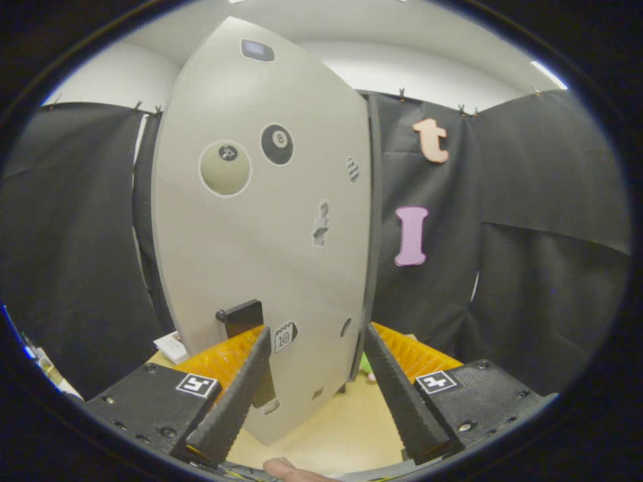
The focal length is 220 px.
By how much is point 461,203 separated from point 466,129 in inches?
21.21

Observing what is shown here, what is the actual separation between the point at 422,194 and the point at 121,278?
4.799 feet

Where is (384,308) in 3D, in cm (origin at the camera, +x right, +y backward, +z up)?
(33.1, -105.2, -39.4)

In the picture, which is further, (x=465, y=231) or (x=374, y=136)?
(x=465, y=231)

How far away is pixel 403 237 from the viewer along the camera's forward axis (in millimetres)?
993

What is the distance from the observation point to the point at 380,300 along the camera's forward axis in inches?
41.08

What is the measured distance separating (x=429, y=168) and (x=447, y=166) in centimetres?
11.6

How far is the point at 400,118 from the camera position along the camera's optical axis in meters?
0.925

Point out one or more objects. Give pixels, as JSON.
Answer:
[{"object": "pale wooden floor", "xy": [336, 428]}, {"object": "shoe cabinet door", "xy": [249, 234]}]

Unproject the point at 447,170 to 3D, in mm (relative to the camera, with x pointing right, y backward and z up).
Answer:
(649, -944, 421)

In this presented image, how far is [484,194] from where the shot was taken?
91.2cm

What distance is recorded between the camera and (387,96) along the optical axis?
0.908 metres

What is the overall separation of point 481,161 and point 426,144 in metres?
0.351

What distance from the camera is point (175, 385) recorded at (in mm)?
56

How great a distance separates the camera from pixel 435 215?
97.7 cm

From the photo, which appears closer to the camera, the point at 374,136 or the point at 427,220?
the point at 374,136

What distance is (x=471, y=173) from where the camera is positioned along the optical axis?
3.059ft
